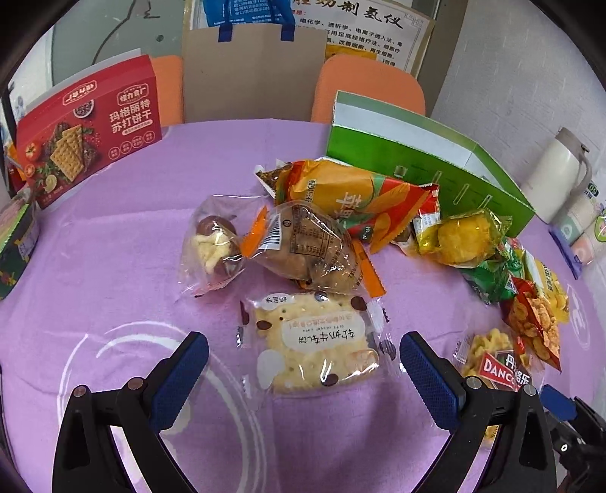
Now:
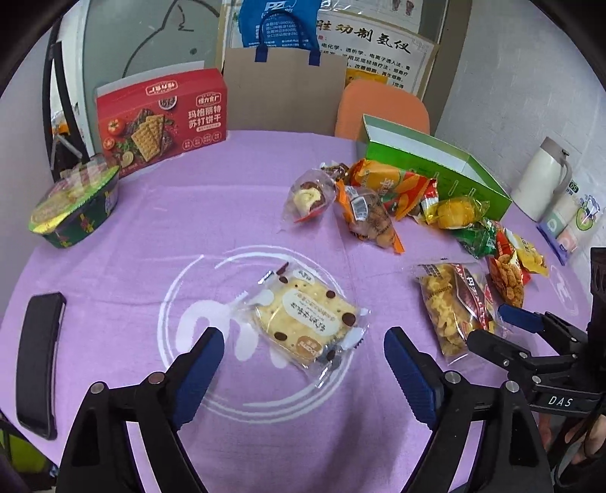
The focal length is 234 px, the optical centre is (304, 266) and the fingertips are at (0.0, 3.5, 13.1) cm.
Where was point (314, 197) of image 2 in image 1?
[219, 249]
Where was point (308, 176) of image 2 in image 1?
[213, 206]
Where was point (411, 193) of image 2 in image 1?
[396, 212]
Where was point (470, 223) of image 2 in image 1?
[484, 253]
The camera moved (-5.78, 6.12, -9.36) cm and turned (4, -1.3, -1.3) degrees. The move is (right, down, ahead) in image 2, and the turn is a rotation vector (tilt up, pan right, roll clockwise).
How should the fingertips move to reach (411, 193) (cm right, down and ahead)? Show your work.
In image 1: (396, 212)
Lens distortion: too large to triangulate
Estimated depth ≈ 24.3 cm
Right of the camera ≈ 12.5 cm
Down from the camera ≈ -8.5 cm
Offset = (right, down, depth) − fingertips = (12.5, -8.5, 24.3) − (0.0, 3.5, 13.1) = (12.5, -12.0, 11.2) cm
If I closed now, would that point be between the fingertips? no
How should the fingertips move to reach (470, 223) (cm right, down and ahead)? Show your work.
In image 1: (484, 253)
Lens distortion: too large to triangulate
Estimated depth ≈ 25.2 cm
Right of the camera ≈ 22.2 cm
Down from the camera ≈ -5.8 cm
Offset = (right, down, depth) − fingertips = (22.2, -5.8, 25.2) − (0.0, 3.5, 13.1) = (22.2, -9.3, 12.1) cm
If I closed now, would that point be between the fingertips? no
